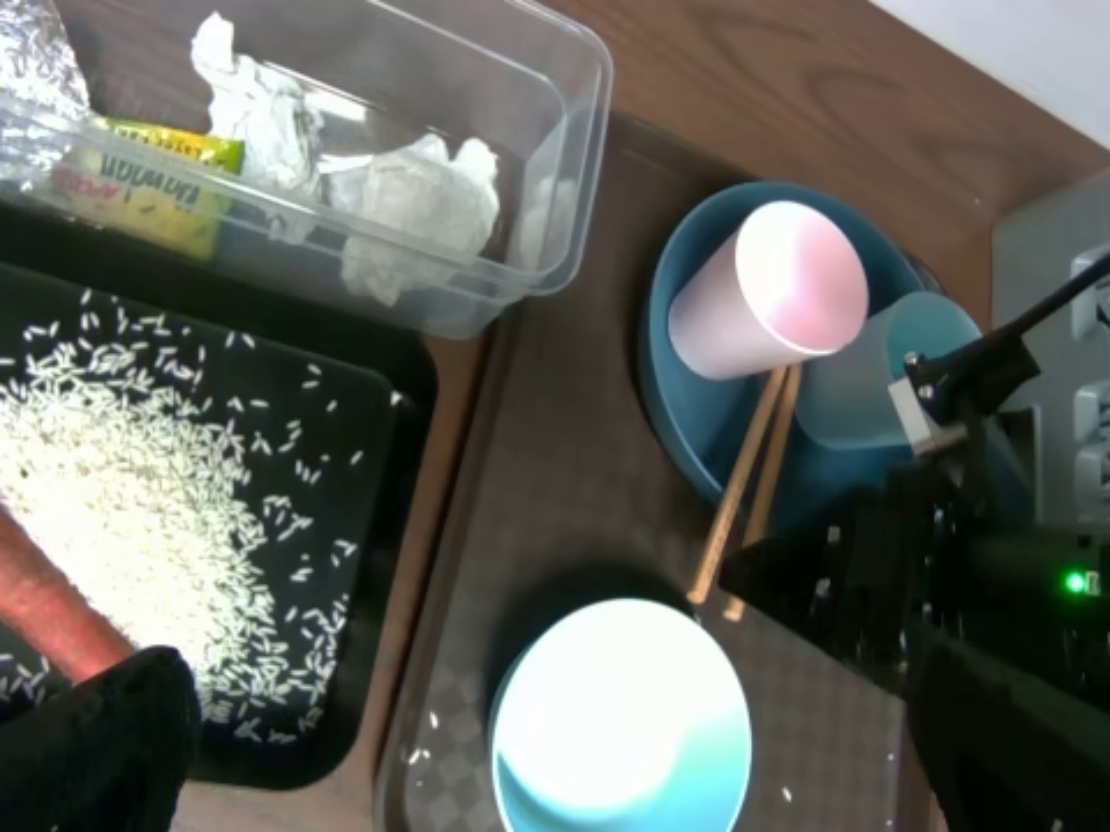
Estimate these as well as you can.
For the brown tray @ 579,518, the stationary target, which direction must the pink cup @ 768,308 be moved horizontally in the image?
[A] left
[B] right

[A]

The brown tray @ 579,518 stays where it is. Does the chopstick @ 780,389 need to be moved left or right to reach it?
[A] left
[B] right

[A]

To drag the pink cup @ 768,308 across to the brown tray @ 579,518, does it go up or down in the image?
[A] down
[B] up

[A]

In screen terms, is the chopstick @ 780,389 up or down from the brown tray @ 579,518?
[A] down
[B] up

[B]

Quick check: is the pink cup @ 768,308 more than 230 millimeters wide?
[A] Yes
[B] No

[B]

